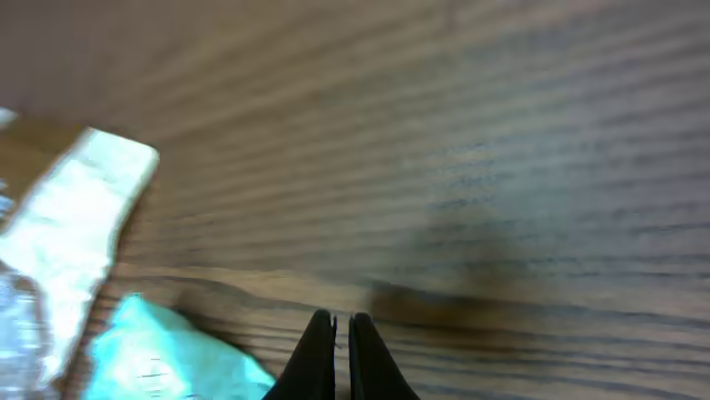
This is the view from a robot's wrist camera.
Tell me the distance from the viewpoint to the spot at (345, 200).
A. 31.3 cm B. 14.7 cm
B. 14.7 cm
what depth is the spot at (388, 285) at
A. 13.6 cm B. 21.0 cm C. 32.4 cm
A. 13.6 cm
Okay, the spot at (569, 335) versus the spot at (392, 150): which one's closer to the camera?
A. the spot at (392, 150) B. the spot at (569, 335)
B. the spot at (569, 335)
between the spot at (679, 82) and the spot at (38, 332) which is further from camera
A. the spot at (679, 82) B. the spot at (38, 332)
B. the spot at (38, 332)
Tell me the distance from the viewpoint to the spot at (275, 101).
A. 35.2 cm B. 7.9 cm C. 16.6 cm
C. 16.6 cm
